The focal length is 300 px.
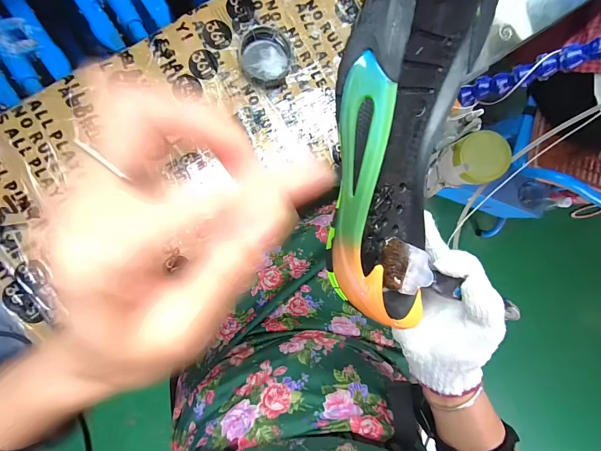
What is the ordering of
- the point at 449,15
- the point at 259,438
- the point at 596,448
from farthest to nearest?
the point at 596,448 > the point at 259,438 > the point at 449,15

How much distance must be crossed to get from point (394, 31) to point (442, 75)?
0.255 feet

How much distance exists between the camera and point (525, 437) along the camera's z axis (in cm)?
146.4

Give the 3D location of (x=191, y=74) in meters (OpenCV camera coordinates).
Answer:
(-0.128, -0.177, 0.351)

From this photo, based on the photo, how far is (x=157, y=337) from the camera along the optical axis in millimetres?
105

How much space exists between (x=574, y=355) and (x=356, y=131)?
6.699 feet

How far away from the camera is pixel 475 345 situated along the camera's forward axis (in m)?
0.252

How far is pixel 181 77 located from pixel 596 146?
36.90 inches

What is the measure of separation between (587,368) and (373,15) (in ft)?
6.867

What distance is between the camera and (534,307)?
162.8 centimetres

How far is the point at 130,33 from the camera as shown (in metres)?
0.371

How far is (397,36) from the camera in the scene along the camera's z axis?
141 millimetres

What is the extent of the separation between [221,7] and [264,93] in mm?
109

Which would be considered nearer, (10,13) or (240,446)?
(240,446)

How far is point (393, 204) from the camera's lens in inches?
8.46

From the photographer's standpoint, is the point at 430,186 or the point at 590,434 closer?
the point at 430,186

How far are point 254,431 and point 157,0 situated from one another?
0.515 meters

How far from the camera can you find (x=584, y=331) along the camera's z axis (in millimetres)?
1560

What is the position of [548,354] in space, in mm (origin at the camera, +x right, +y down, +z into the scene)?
(1275, 667, 1562)

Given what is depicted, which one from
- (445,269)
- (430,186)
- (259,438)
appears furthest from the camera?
(430,186)

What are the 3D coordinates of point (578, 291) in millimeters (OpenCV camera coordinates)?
(1440, 344, 1586)

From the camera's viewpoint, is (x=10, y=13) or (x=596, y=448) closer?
(x=10, y=13)

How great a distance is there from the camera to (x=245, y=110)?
36.3 centimetres
